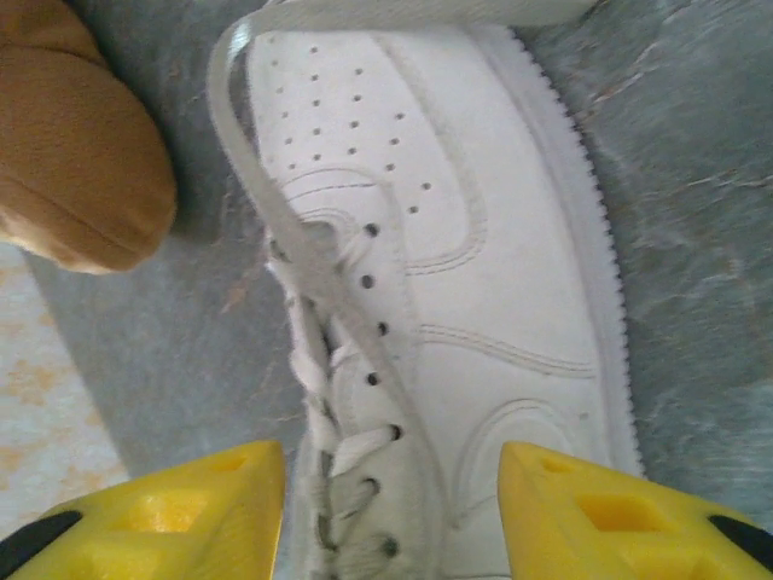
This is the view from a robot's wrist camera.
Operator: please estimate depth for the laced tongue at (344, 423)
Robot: 12.2 cm from the camera.
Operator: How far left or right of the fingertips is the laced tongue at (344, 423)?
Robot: Around 1.2 cm to the left.
